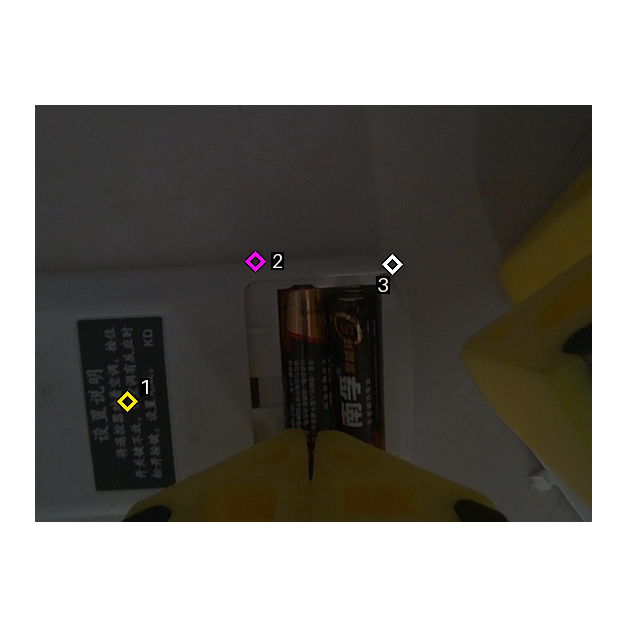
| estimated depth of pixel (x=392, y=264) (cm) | 11.0 |
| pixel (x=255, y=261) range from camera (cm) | 10.8 |
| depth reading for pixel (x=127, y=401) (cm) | 9.3 |
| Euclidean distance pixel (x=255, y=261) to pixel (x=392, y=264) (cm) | 3.3 |
